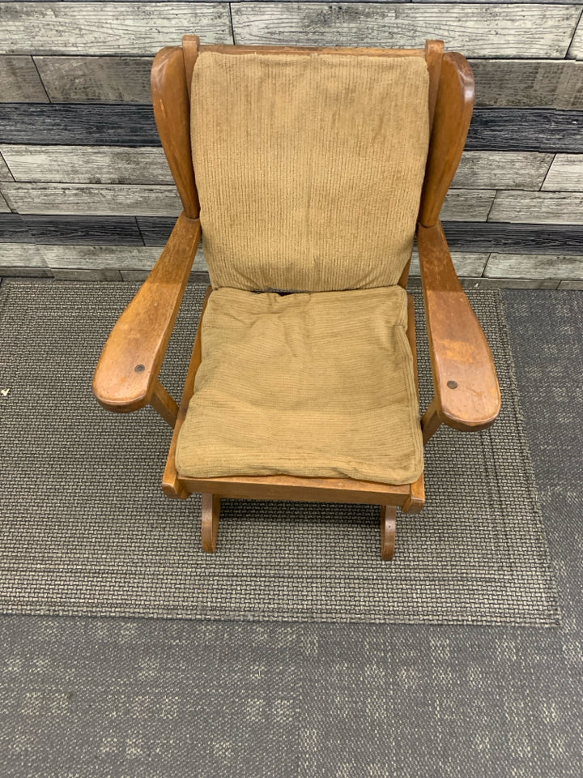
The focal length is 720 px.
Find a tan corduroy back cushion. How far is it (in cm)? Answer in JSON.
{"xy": [308, 167], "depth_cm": 89.6}
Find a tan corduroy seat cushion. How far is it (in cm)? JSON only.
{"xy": [304, 388], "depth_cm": 89.7}
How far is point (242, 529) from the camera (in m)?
1.04
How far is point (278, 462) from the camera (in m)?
0.82
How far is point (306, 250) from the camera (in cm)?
94.7
